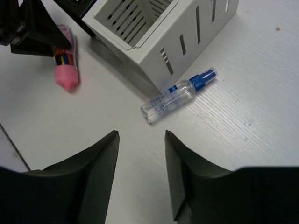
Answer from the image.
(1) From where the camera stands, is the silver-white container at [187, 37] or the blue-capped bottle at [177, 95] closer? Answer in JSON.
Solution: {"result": "silver-white container"}
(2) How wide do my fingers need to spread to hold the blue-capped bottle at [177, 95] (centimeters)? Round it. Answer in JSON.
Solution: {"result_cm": 3}
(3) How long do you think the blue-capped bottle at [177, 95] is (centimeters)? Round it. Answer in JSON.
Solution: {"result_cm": 13}
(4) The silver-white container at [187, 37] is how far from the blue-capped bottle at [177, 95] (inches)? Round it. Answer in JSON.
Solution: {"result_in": 3}
